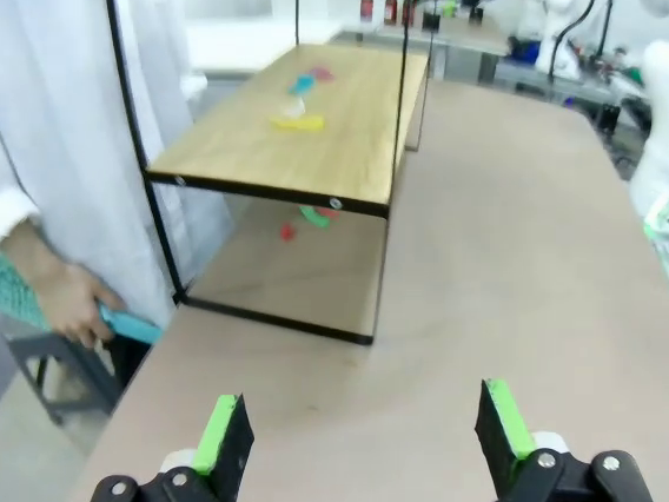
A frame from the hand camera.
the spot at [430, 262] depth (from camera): 48 centimetres
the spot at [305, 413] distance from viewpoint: 34 centimetres
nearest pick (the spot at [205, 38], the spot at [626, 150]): the spot at [205, 38]
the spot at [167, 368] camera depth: 37 centimetres
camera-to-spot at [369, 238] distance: 51 centimetres
